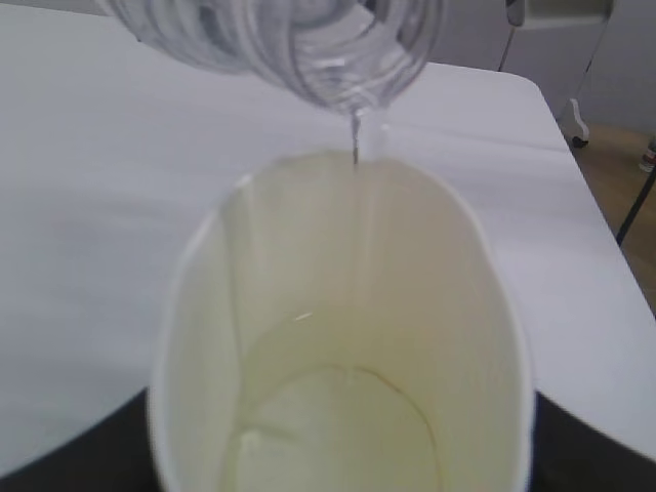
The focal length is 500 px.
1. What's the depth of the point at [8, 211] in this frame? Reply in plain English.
Depth: 0.278 meters.
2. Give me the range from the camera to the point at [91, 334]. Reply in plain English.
I'd say 0.221 meters.
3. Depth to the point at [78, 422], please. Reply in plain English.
Depth: 0.190 meters.
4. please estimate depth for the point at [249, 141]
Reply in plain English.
0.365 meters, roughly.
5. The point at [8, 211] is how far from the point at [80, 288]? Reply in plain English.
Around 0.078 meters.
